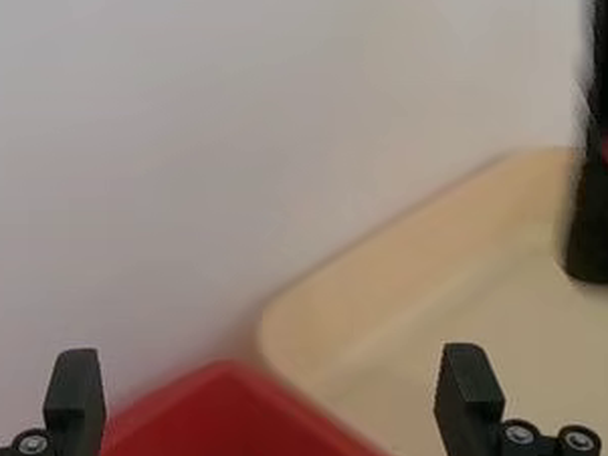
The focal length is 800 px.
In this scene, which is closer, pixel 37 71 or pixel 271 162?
pixel 37 71

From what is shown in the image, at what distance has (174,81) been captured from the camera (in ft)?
1.342

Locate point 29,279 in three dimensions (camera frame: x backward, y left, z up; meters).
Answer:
(-0.375, 0.132, -0.025)

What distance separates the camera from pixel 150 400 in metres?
0.457

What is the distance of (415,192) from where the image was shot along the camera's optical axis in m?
0.623

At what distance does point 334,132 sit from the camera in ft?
1.743

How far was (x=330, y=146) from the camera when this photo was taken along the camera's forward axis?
20.96 inches

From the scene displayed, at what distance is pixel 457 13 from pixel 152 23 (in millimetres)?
285

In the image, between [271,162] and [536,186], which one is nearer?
[271,162]

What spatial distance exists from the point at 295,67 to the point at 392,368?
231 mm

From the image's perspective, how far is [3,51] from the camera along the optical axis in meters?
0.329

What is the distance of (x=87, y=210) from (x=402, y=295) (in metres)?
0.307

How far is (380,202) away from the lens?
59.6 cm

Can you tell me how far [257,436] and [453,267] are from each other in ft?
0.822

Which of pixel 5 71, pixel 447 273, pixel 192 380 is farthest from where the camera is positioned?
pixel 447 273

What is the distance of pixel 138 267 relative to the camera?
43.0 cm

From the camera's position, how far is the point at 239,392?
18.94 inches

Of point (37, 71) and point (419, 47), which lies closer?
point (37, 71)

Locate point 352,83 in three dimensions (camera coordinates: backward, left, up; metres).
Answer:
(-0.529, -0.031, 0.093)

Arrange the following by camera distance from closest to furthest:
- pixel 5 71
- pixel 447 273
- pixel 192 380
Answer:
1. pixel 5 71
2. pixel 192 380
3. pixel 447 273

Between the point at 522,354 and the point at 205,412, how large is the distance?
251 millimetres

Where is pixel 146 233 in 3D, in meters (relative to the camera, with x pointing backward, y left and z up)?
(-0.428, 0.085, -0.003)
